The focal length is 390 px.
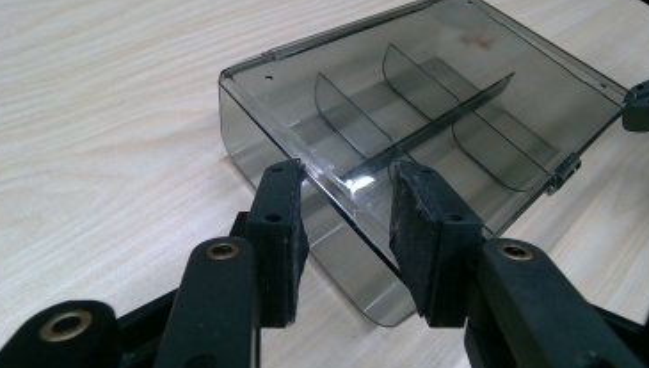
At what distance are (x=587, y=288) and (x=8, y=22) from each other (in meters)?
0.35

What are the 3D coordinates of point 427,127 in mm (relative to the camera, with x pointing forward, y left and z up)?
(202, -54, 30)

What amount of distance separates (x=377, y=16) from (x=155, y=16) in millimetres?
146

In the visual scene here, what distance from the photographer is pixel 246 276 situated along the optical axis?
6.8 cm

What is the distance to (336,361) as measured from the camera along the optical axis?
5.99 inches

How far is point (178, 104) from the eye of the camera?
8.41 inches

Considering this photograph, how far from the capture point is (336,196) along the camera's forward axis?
0.14 metres

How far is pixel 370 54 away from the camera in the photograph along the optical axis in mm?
232

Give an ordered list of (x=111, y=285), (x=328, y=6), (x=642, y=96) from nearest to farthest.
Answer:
(x=111, y=285), (x=642, y=96), (x=328, y=6)

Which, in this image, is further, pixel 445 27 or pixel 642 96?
pixel 445 27

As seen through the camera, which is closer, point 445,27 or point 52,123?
point 52,123

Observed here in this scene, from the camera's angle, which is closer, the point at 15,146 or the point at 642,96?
the point at 15,146

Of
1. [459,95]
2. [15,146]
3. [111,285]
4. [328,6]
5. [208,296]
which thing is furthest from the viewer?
[328,6]

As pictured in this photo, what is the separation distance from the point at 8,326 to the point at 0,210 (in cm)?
5.1

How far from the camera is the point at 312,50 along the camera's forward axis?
0.629 ft

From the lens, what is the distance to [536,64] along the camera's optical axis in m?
0.23

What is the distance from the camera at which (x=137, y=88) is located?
8.44 inches

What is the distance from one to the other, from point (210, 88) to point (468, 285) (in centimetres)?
19.1

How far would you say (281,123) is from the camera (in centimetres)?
15.5

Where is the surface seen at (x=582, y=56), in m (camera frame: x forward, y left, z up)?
(0.339, -0.226, 0.112)

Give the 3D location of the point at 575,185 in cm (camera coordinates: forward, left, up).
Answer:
(24.2, -15.8, -0.1)

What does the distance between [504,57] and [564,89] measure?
4.2cm

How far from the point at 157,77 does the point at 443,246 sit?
0.20m
